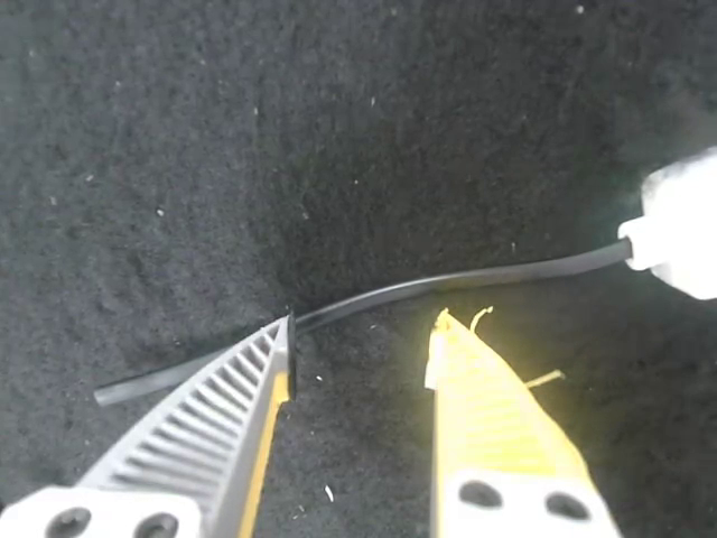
[request] Who is nearer to the camera, the point at (222, 380) or the point at (625, 277)?
[a] the point at (222, 380)
[b] the point at (625, 277)
[reply] a
[request] Tell me the distance from the viewpoint to the point at (278, 105).
[a] 6.8 cm
[b] 11.9 cm
[c] 36.2 cm
[d] 20.8 cm
[reply] b
[request] what depth is the point at (682, 192) at
[a] 11.0 cm
[b] 6.9 cm
[c] 4.3 cm
[d] 17.6 cm
[reply] a
[request] What's the distance from my viewpoint to the point at (509, 84)?
[a] 6.5 cm
[b] 1.9 cm
[c] 3.5 cm
[d] 11.9 cm
[reply] d
[request] What's the camera's distance to the point at (365, 168)?
[a] 46.1 cm
[b] 6.4 cm
[c] 23.8 cm
[d] 12.3 cm
[reply] d
[request] Camera distance of the point at (248, 129)?
[a] 7.3 cm
[b] 12.0 cm
[reply] b
